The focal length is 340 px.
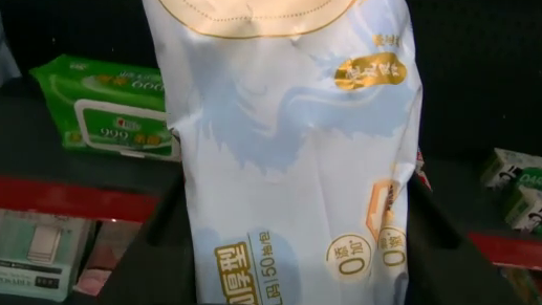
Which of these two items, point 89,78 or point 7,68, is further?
point 7,68

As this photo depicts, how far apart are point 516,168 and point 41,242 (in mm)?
841

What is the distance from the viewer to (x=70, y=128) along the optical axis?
39.9 cm

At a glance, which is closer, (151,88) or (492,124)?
(151,88)

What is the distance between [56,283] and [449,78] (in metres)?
0.797

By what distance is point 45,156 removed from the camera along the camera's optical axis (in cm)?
40.7

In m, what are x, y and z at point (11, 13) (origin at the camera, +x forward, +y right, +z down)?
(0.463, -0.359, -0.192)

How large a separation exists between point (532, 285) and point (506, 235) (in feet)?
1.988

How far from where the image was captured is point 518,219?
45.6cm

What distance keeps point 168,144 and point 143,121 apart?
4.1 centimetres

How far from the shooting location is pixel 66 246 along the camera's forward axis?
681 mm

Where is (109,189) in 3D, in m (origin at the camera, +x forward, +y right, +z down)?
(0.389, -0.187, 0.042)

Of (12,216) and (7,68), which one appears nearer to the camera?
(7,68)

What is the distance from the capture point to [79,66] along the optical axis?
386 mm

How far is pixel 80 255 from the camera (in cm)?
69.8

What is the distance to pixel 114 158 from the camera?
0.422 metres

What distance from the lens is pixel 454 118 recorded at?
1.801ft
